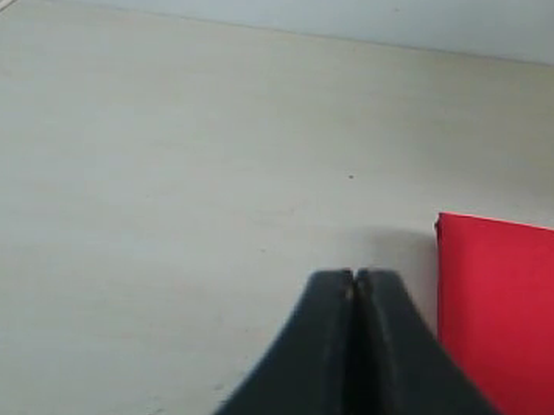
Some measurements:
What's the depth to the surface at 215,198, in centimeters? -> Maybe 39.6 cm.
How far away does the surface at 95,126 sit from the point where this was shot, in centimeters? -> 44.8 cm or so.
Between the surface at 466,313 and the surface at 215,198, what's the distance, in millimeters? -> My estimate is 143 mm.
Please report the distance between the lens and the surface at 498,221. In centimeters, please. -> It's roughly 37.5 cm from the lens.
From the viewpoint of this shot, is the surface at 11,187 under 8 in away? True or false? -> false
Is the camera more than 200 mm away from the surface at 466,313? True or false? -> true
